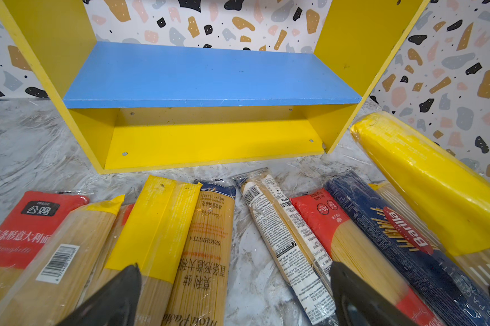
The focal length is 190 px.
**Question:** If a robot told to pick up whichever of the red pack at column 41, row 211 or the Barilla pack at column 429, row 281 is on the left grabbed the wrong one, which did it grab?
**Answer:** the Barilla pack

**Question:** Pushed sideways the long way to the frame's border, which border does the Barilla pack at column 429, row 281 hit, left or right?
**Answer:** left

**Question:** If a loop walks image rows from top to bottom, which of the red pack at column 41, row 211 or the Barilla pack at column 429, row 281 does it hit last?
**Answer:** the Barilla pack

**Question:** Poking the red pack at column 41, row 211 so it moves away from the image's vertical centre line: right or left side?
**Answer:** right

